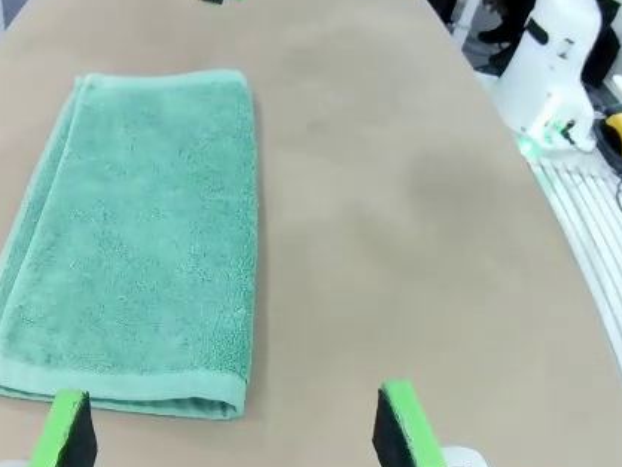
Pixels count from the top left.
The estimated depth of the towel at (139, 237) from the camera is 0.39 m.
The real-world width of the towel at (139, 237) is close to 0.18 m.
